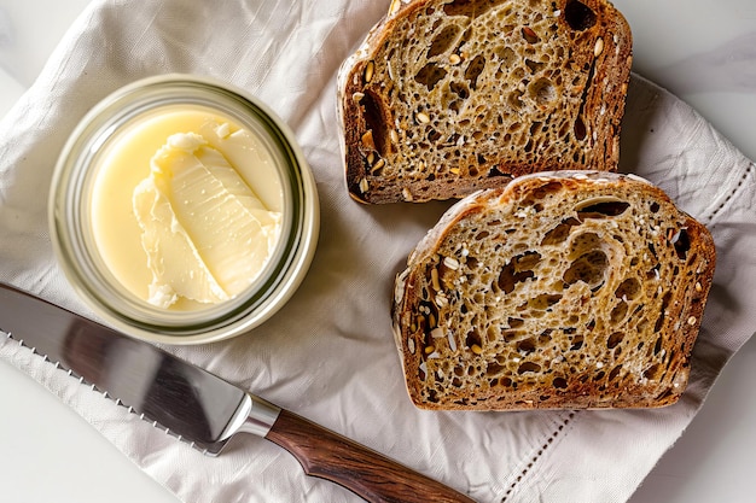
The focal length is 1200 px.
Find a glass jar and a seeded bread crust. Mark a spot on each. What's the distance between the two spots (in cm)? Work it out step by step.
Glass jar: pixel (86, 239), depth ≈ 39.1 cm
Seeded bread crust: pixel (554, 297), depth ≈ 41.6 cm
Offset across the image ≈ 15.8 cm
Depth offset = 41.6 - 39.1 = 2.5 cm
Total distance = √(offset across the image² + depth offset²) = √(15.8² + 2.5²) = 16.0 cm
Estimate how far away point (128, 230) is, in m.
0.395
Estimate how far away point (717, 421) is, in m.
0.446
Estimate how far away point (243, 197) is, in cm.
39.1
